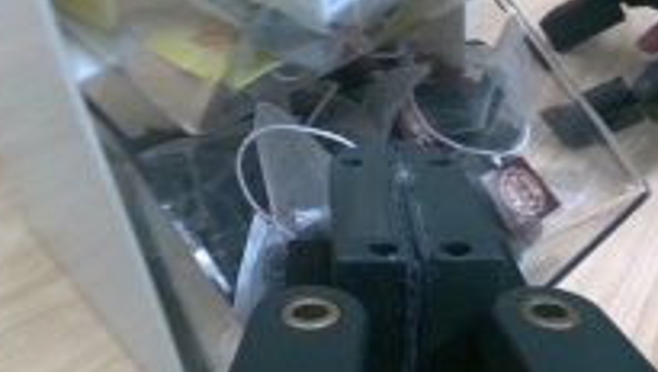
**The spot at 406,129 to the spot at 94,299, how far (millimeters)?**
129 millimetres

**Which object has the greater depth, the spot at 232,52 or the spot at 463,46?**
the spot at 463,46

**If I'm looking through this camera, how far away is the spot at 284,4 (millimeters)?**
129 millimetres

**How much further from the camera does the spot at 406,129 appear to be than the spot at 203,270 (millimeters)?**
32 millimetres

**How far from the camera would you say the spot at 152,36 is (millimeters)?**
154 millimetres

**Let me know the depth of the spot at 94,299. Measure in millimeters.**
250 millimetres

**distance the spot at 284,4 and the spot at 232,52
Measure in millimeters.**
23 millimetres

